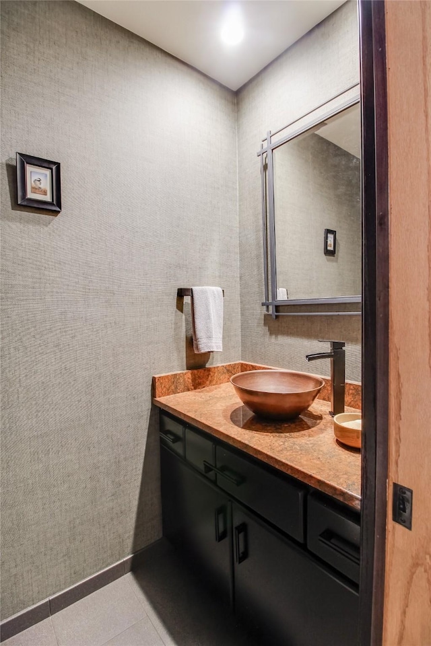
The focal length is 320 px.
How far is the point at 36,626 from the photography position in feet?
4.12

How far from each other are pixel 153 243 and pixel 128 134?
1.68 ft

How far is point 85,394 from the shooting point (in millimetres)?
1395

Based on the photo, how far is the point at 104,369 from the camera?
1442 millimetres

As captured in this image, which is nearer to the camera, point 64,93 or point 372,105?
point 372,105

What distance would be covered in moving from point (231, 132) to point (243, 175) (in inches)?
10.8

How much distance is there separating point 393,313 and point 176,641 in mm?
1468

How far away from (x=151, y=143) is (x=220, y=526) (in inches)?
68.5

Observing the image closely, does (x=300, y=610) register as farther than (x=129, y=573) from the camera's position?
No

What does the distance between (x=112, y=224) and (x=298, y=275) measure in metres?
0.93

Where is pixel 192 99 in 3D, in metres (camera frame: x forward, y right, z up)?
(1.72, -0.13, 1.21)

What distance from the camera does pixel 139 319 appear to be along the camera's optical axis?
5.06ft

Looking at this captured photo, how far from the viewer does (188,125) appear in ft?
5.61

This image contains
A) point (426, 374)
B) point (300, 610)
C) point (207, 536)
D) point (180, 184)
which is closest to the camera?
point (426, 374)

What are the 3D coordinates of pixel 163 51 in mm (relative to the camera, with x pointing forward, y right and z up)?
(1606, -261, 1375)

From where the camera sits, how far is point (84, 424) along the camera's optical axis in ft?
4.57

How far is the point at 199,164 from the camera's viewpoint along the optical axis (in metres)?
1.75

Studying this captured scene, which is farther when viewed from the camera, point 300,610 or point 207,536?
point 207,536

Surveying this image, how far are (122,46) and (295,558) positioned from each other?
2.15m

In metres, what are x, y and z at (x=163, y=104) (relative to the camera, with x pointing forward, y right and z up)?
(1.62, -0.27, 1.11)

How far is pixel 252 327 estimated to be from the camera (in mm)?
1856

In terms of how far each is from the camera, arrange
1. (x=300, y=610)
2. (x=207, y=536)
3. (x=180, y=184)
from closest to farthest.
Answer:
(x=300, y=610)
(x=207, y=536)
(x=180, y=184)

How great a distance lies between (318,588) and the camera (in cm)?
86
